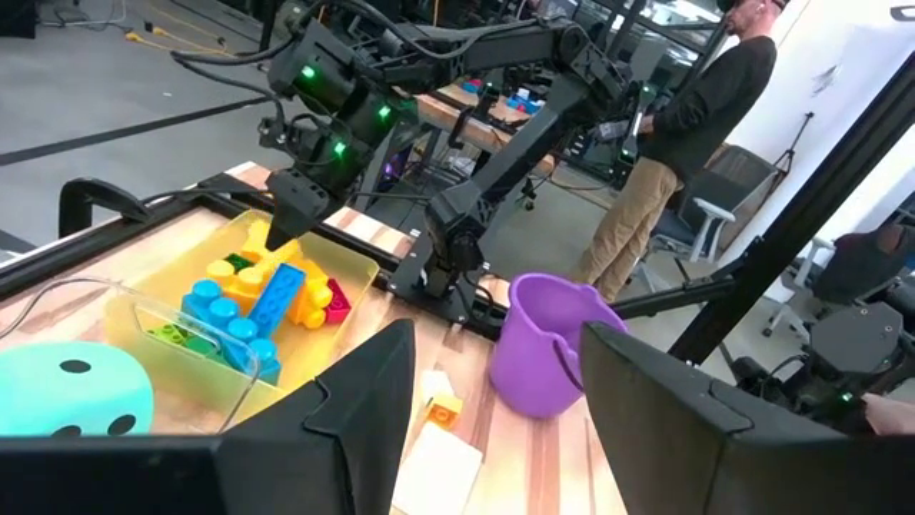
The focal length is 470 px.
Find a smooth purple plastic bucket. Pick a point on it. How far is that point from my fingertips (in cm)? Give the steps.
Where the fingertips would meet: pixel (503, 343), depth ≈ 11.0 cm
Smooth purple plastic bucket: pixel (535, 371), depth ≈ 53.0 cm
Forward = object depth − fingertip depth = 53.0 − 11.0 = 42.0 cm
Right of the fingertips ≈ 7.6 cm
Down from the fingertips ≈ 10.5 cm
Distance = √(forward² + right² + down²) = √(42.0² + 7.6² + 10.5²) = 44.0 cm
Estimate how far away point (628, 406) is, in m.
0.082
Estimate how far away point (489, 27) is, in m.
0.501
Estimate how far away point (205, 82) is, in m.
3.257
